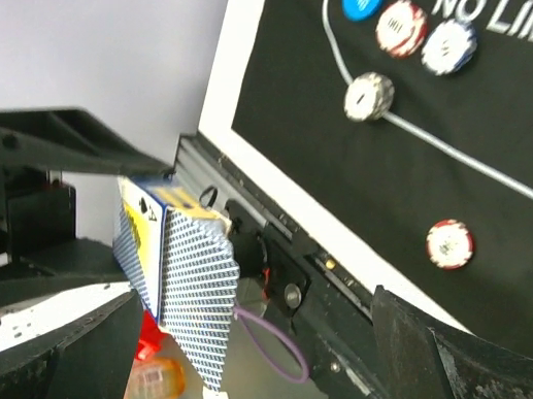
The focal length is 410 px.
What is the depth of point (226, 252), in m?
0.152
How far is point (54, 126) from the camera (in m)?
0.232
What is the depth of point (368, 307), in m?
0.445
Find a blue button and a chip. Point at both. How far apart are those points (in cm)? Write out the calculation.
Blue button: pixel (356, 11), depth ~ 40.2 cm
Chip: pixel (450, 243), depth ~ 34.6 cm
Gap in the image plane ~ 24.3 cm
Depth gap = 40.2 - 34.6 = 5.6 cm
Distance = sqrt(gap in the image plane**2 + depth gap**2) = sqrt(24.3**2 + 5.6**2) = 24.9 cm
